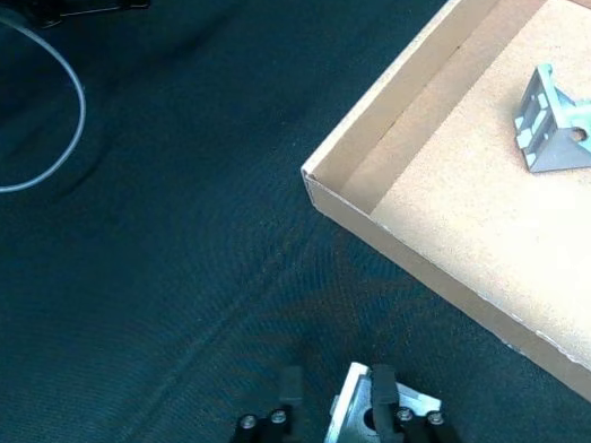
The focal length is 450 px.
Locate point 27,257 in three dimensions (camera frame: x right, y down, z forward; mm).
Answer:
(-154, 20, 256)

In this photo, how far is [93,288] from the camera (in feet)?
0.79

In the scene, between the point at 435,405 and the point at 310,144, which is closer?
the point at 435,405

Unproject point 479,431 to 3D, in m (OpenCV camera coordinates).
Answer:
(0.079, 0.090, 0.188)

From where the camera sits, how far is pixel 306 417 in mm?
201

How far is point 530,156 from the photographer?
223mm

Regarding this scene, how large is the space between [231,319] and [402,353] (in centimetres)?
8.5

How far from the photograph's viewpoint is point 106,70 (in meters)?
0.30

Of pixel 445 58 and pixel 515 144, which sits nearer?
pixel 515 144

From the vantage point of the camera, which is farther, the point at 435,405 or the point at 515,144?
the point at 515,144

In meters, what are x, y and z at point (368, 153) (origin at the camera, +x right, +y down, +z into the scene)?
(0.040, -0.037, 0.245)

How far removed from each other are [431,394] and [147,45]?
0.28 metres

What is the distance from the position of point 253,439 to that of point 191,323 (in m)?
0.11

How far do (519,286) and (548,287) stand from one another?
0.51 inches

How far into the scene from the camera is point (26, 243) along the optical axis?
0.26m

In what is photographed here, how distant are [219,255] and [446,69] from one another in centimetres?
16.9

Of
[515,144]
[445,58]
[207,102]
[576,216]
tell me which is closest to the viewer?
[576,216]

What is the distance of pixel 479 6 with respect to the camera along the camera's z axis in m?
0.25

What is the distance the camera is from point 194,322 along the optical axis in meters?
0.23

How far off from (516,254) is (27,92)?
1.048 feet

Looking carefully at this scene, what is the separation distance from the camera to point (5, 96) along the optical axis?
304 millimetres

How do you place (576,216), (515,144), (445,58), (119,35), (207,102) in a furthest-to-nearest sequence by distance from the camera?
(119,35) > (207,102) > (445,58) > (515,144) > (576,216)

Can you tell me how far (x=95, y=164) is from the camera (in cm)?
27.3
